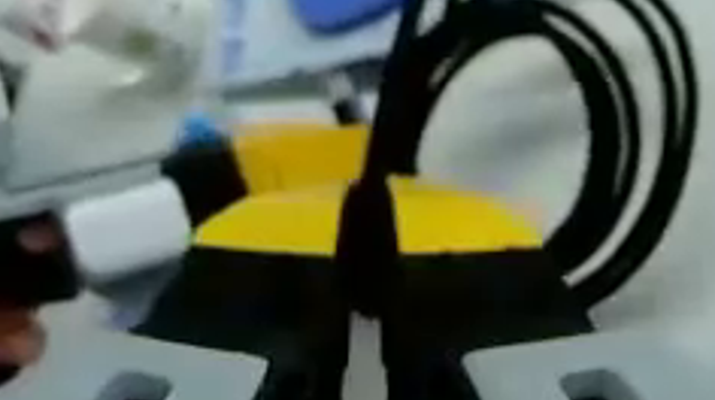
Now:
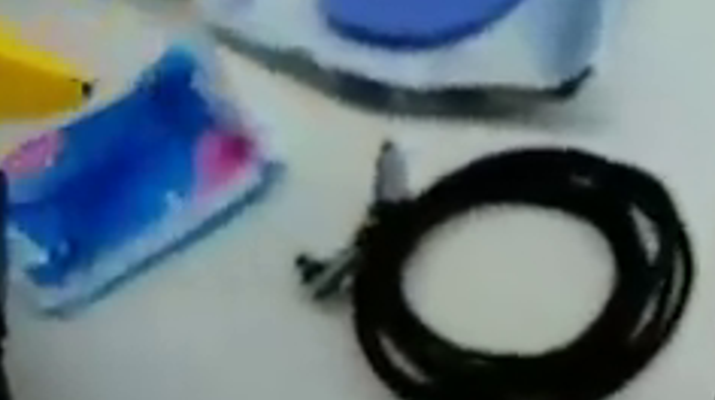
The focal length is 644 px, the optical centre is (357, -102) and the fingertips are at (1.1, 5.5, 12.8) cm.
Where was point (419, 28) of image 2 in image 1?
out of view
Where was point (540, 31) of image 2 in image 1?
out of view
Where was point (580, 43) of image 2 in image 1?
out of view
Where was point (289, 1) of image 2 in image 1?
[271, 33]
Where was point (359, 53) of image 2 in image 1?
[346, 41]
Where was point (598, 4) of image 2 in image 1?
out of view
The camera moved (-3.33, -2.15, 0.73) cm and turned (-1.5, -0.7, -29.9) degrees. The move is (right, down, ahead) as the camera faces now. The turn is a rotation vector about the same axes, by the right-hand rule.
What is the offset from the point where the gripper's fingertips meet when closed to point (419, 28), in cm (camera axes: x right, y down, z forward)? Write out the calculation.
In image 1: out of view, so can't triangulate
Depth ≈ 28.0 cm
Right of the camera ≈ 2.8 cm
Down from the camera ≈ 5.8 cm
From the fingertips = (right, down, depth) − fingertips = (2.8, 5.8, 28.0) − (1.1, 5.5, 12.8) = (1.7, 0.3, 15.2) cm
Is that point where the fingertips would close? no
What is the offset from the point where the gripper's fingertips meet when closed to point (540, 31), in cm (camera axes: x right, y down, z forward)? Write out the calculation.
In image 1: out of view, so can't triangulate
Depth ≈ 25.8 cm
Right of the camera ≈ 7.7 cm
Down from the camera ≈ 5.6 cm
From the fingertips = (right, down, depth) − fingertips = (7.7, 5.6, 25.8) − (1.1, 5.5, 12.8) = (6.6, 0.1, 13.0) cm
Is that point where the fingertips would close? no
